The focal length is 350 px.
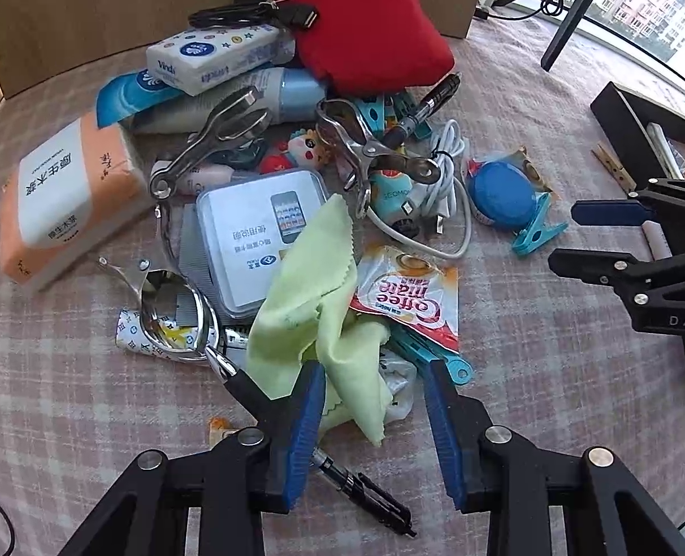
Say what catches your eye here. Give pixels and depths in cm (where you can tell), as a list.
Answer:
- yellow-green cloth [308,314]: 14.2 cm
- Coffee-mate sachet [409,297]: 18.2 cm
- orange tissue pack [64,201]
- white card box [259,239]: 16.6 cm
- red pouch [367,30]: 18.3 cm
- checked tablecloth [71,431]

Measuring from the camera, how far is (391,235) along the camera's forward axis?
18.5 centimetres

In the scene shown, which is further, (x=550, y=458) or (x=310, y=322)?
(x=310, y=322)

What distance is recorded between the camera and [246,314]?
6.17 inches

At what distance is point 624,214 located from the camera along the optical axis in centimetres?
16.9

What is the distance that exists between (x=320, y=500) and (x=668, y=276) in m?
0.21

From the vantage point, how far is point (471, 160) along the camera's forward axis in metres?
0.23

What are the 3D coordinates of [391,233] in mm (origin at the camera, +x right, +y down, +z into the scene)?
(26, -24, 184)

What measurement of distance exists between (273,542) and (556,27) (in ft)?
2.20

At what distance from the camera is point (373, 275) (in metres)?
0.18

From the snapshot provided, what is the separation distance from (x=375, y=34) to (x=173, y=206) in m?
0.17

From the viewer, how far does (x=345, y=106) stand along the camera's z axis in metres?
0.18

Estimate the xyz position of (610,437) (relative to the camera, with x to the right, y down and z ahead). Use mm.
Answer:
(191, 118, 176)

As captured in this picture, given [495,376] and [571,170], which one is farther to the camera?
[571,170]

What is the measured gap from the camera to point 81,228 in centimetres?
16.0

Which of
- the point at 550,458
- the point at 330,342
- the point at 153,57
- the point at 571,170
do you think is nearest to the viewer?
the point at 550,458

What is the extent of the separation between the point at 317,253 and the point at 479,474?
118 millimetres

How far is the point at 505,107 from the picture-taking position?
0.852ft
